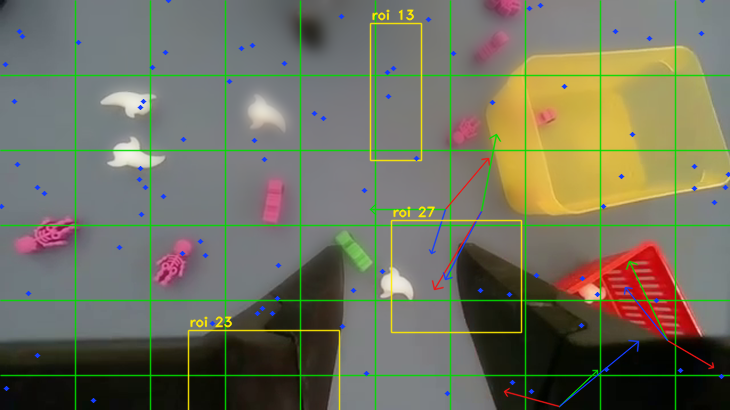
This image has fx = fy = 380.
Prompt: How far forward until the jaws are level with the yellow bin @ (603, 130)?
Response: Approx. 28.0 cm.

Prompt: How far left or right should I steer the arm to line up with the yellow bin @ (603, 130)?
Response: 23.0 cm to the right.

